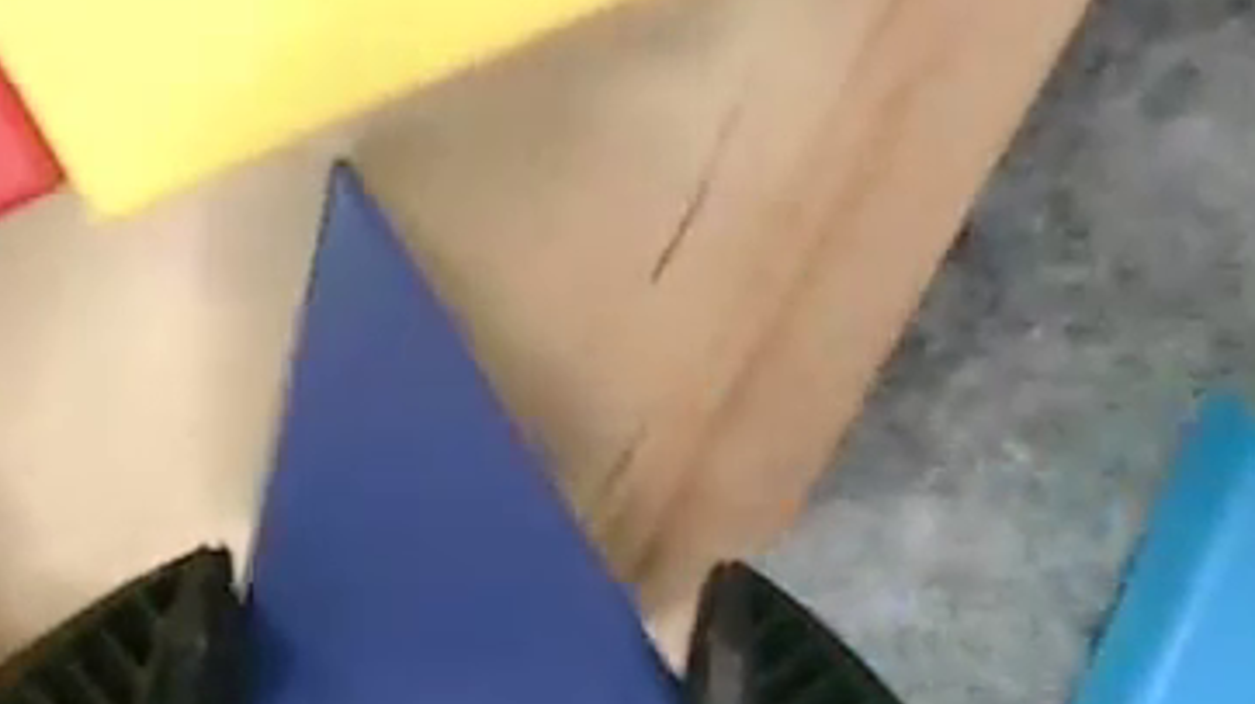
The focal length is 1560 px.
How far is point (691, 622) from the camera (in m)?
0.129
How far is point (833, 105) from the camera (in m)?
0.115
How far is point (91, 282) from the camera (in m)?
0.124
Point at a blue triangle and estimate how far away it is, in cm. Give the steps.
Location: (459, 671)
Opposite edges: (251, 588), (668, 677)
Size in pixels = sqrt((668 - 251)^2 + (677 - 588)^2) = 426 px
True size ≈ 3.2 cm
Depth = focal length * true size / size in pixels = 1560 * 3.2 / 426 = 11.7 cm
